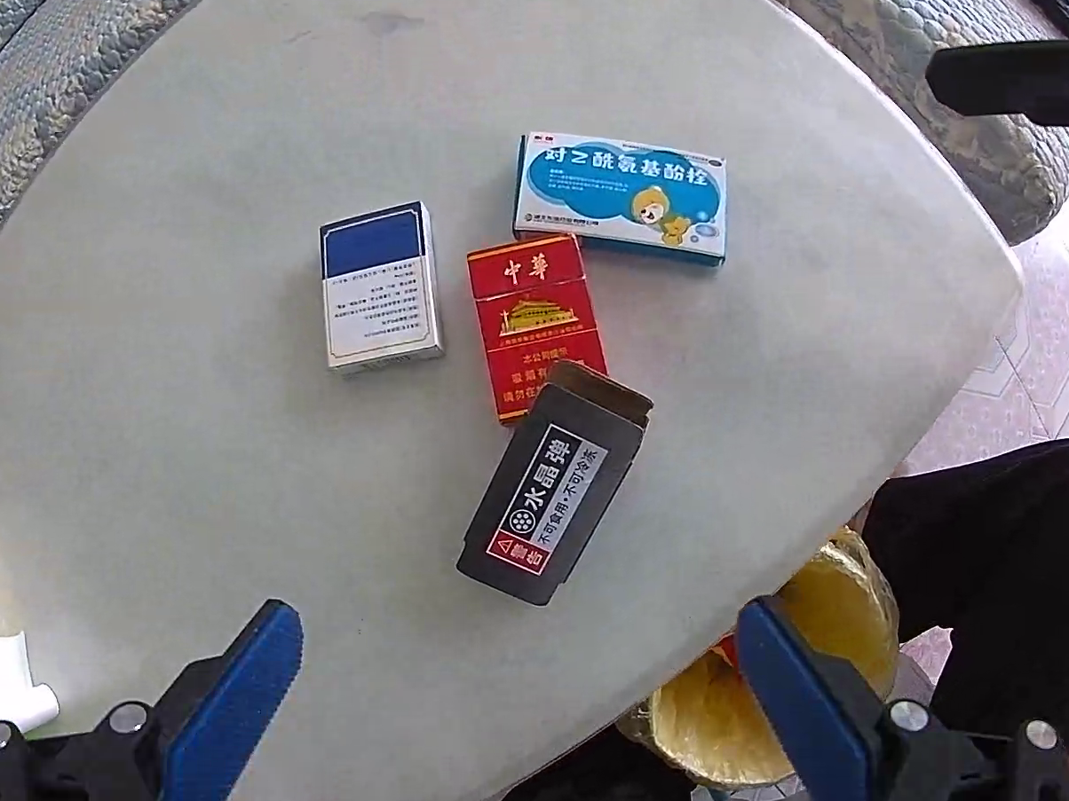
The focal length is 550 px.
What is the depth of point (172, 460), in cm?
30.4
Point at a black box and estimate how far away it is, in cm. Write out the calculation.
Position in the image: (552, 483)
Edges: (495, 589), (609, 377)
Span in pixels = sqrt((609 - 495)**2 + (589 - 377)**2) = 241 px
Actual span ~ 11.2 cm
Distance = focal length * actual span / span in pixels = 550 * 11.2 / 241 = 25.6 cm
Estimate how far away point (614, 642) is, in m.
0.275
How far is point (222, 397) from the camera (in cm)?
30.1
